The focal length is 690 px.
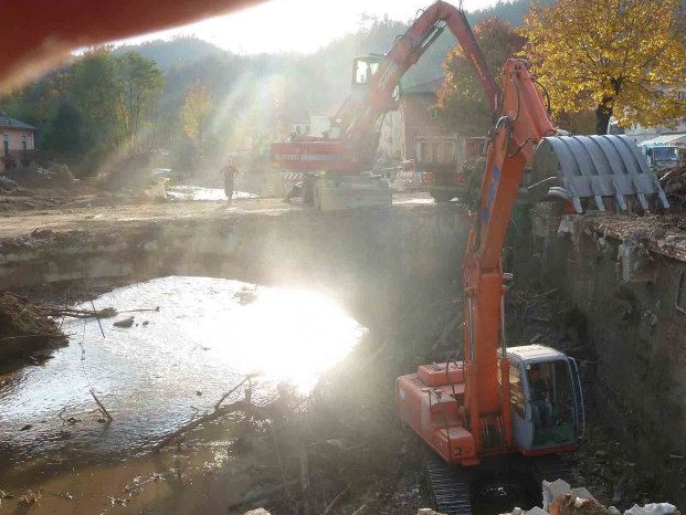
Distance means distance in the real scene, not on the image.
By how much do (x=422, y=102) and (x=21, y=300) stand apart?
33.5m

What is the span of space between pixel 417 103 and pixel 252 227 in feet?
102

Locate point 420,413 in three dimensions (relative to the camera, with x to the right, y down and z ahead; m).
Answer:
(1.13, 2.28, 9.95)

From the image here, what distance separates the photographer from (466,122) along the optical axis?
3494cm

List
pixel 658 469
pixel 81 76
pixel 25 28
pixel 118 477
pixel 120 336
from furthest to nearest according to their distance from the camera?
pixel 81 76 > pixel 120 336 > pixel 118 477 > pixel 658 469 > pixel 25 28

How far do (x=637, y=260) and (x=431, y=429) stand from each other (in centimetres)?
472

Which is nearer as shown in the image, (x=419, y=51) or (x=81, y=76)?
(x=419, y=51)

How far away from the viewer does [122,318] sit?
19881mm

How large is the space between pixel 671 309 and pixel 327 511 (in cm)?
626

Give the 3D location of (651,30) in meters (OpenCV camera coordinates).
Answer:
(9.36, -6.90, 20.41)

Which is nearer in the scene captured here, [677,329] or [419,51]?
[677,329]

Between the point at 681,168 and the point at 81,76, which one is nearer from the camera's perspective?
the point at 681,168

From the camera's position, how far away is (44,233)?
16327mm

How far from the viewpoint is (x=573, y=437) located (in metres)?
8.97

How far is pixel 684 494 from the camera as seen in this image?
9.66 m

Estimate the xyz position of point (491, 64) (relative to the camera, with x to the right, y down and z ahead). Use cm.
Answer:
(726, -942, 3351)

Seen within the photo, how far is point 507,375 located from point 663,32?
52.2 ft

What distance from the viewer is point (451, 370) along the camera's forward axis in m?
10.5

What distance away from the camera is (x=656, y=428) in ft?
35.4

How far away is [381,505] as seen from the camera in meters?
9.94

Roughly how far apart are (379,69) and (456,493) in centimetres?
1192

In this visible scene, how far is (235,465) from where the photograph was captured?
12284 millimetres

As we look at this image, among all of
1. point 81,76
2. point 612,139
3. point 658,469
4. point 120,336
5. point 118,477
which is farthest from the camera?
point 81,76
